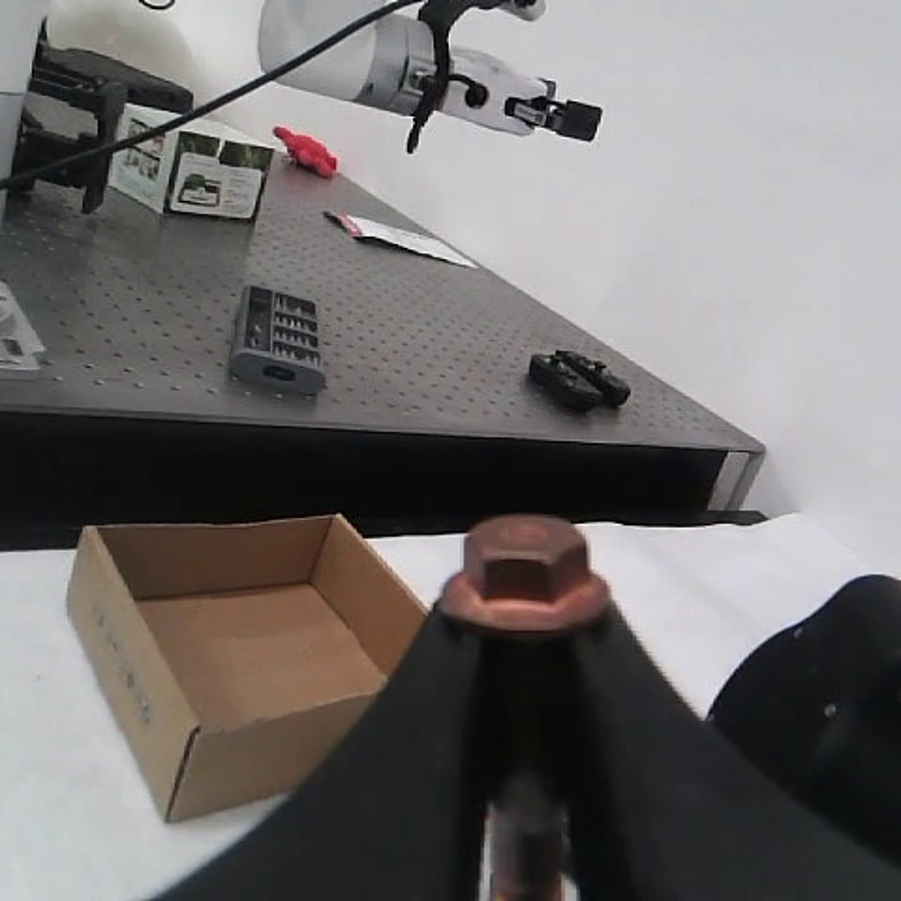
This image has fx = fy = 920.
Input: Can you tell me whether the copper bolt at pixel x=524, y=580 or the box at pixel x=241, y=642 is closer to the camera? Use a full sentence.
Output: Between the box at pixel x=241, y=642 and the copper bolt at pixel x=524, y=580, the nearer to the camera turns out to be the copper bolt.
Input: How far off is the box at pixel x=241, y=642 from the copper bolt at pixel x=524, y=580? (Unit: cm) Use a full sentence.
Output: The Euclidean distance from the copper bolt at pixel x=524, y=580 to the box at pixel x=241, y=642 measures 43.6 cm.
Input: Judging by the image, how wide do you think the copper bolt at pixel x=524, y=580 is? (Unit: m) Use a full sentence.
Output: The width of the copper bolt at pixel x=524, y=580 is 0.016 m.
